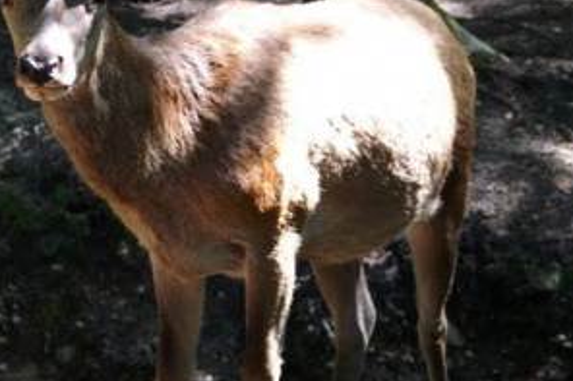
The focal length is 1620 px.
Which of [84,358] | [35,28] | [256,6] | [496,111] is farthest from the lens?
[496,111]

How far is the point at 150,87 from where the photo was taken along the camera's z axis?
17.4 feet

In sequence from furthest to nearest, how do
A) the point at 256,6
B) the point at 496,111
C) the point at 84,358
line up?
1. the point at 496,111
2. the point at 84,358
3. the point at 256,6

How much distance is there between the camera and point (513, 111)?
9.56 m

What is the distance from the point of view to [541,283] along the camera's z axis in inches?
325

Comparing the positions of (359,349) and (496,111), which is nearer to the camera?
(359,349)

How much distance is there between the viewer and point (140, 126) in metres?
5.24

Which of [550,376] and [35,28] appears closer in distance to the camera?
[35,28]

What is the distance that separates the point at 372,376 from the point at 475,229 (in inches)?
38.8

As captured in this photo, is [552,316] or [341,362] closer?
[341,362]

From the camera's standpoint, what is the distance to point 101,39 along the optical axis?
513 centimetres

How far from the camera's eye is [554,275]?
8.27 metres

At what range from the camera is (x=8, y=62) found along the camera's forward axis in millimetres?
9597

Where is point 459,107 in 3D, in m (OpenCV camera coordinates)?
(0.72, -0.35, 6.74)

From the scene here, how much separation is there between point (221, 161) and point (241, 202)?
0.15 metres

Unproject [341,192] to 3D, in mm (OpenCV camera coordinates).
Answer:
(203, 7, 5967)

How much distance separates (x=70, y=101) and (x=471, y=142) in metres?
2.24

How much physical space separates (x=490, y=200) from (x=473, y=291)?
1.98ft

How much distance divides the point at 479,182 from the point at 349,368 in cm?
243

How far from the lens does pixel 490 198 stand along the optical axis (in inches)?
341

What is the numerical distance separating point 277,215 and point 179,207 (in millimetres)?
363

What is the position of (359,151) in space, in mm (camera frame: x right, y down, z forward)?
(269, -143, 5992)

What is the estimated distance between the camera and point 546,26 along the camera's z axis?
10.7 m
